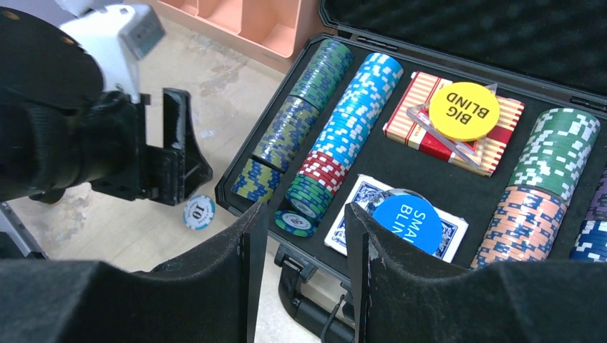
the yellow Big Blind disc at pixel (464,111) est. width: 2 inches.
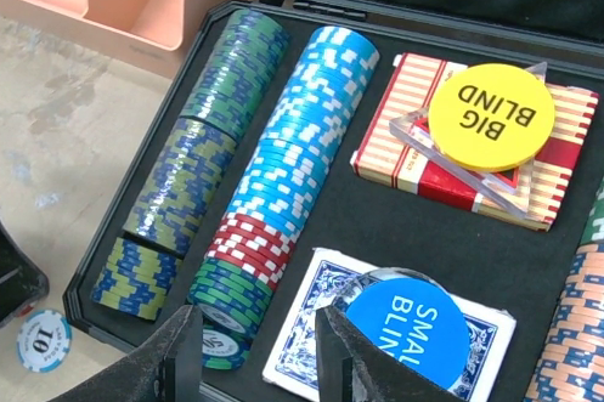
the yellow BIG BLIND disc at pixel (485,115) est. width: 2 inches.
